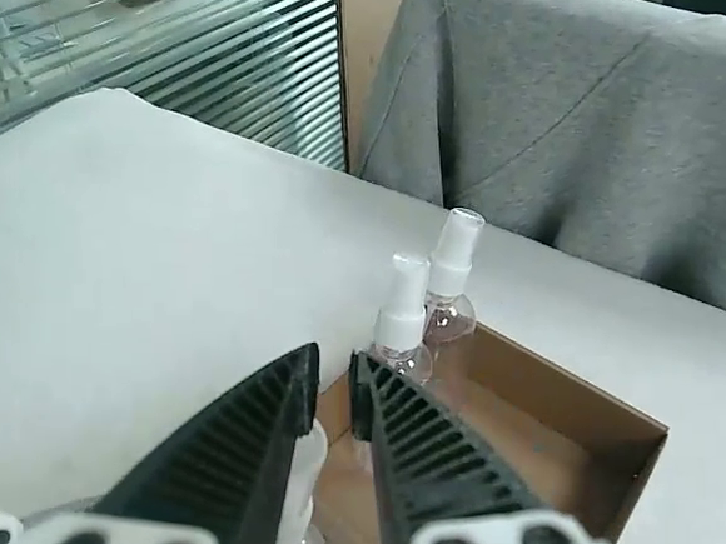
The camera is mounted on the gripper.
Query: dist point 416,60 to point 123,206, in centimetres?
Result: about 30.1 centimetres
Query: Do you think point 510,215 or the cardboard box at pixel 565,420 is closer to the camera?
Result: the cardboard box at pixel 565,420
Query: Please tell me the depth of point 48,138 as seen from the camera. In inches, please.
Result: about 24.9 inches
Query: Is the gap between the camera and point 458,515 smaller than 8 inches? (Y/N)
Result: Y
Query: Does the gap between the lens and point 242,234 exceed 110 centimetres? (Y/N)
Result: N
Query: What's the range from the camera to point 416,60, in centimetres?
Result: about 47.3 centimetres
